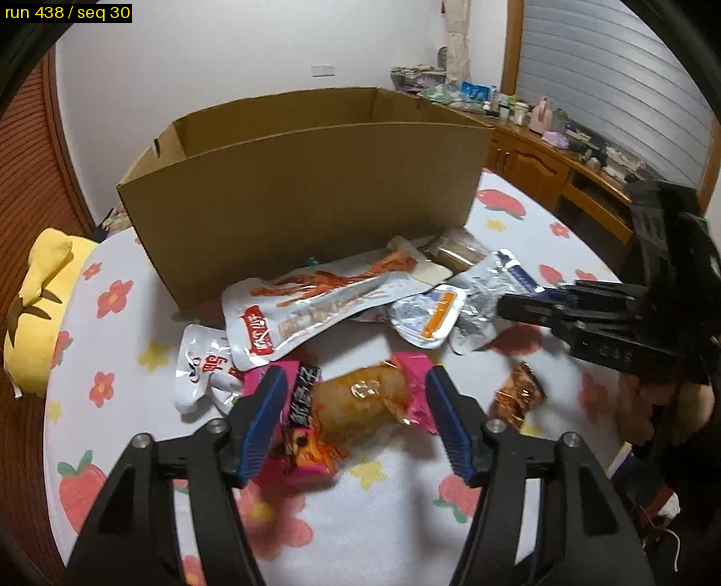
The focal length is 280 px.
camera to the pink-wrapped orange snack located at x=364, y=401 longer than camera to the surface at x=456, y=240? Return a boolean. False
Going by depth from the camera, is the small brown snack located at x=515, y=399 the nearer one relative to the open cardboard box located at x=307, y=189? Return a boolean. True
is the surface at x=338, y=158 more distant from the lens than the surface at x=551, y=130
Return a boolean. False
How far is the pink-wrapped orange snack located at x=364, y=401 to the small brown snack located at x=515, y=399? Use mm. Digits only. 94
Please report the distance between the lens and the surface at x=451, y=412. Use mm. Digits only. 78
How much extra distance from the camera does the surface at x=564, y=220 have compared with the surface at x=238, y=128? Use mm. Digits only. 800
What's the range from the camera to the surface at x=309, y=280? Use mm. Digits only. 200
